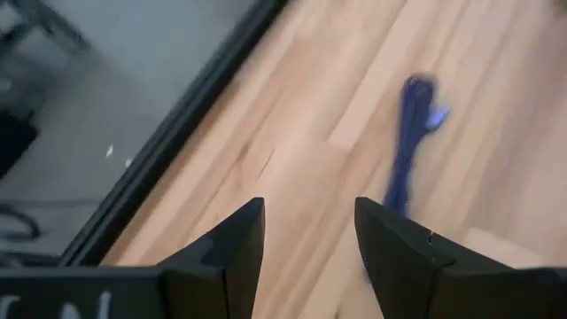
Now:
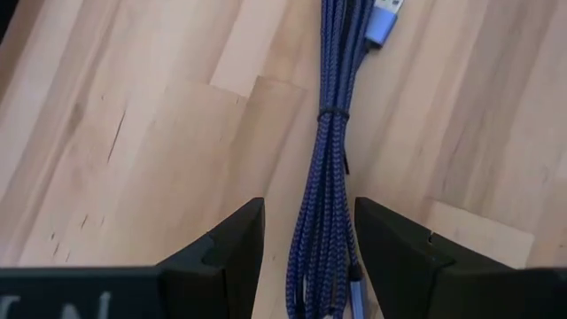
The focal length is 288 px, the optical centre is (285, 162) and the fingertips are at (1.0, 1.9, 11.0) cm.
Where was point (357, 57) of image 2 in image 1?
[420, 132]
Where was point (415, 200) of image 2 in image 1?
[454, 226]
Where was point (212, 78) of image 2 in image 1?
[329, 138]
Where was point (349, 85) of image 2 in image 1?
[415, 145]
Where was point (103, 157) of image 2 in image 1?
[255, 175]
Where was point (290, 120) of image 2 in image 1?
[373, 169]
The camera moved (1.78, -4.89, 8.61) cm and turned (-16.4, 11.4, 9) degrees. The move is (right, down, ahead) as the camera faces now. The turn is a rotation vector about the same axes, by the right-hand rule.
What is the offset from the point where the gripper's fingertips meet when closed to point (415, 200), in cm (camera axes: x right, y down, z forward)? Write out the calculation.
Same point in image 1: (454, 226)
Lens distortion: small
Corrected for the turn = (454, 226) rotated by (16.4, -11.4, -9) degrees = (384, 120)
Parallax in y = 120 - 200 = -80 px
Pixels from centre = 120 - 162 = -42 px
Depth = (focal length × move down - pixels from centre × move ahead) / parallax = (288 × (-4.89) - (-42) × 8.61) / (-80) = (-1408.32 - (-361.62)) / (-80) = -1046.7 / (-80) = 13.1 cm
Right of the camera = (x - centre x) × depth / focal length = (415 - 285) × 13.1 / 288 = 5.9 cm
Down from the camera = (y - centre y) × depth / focal length = (200 - 162) × 13.1 / 288 = 1.7 cm
Offset = (right, down, depth) - fingertips = (5.9, 1.7, 13.1) - (1.0, 1.9, 11.0) = (4.9, -0.2, 2.1) cm
Between the fingers? no
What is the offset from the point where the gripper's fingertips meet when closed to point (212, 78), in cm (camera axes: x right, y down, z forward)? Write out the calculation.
Same point in image 1: (329, 138)
Lens distortion: small
Corrected for the turn = (329, 138) rotated by (16.4, -11.4, -9) degrees = (261, 49)
Parallax in x = 261 - 212 = 49 px
Pixels from centre = 261 - 285 = -24 px
Depth = (focal length × move right - pixels from centre × move ahead) / parallax = (288 × 1.78 - (-24) × 8.61) / 49 = (512.64 - (-206.64)) / 49 = 719.28 / 49 = 14.7 cm
Right of the camera = (x - centre x) × depth / focal length = (212 - 285) × 14.7 / 288 = -3.7 cm
Down from the camera = (y - centre y) × depth / focal length = (78 - 162) × 14.7 / 288 = -4.3 cm
Offset = (right, down, depth) - fingertips = (-3.7, -4.3, 14.7) - (1.0, 1.9, 11.0) = (-4.7, -6.2, 3.7) cm
Between the fingers? no
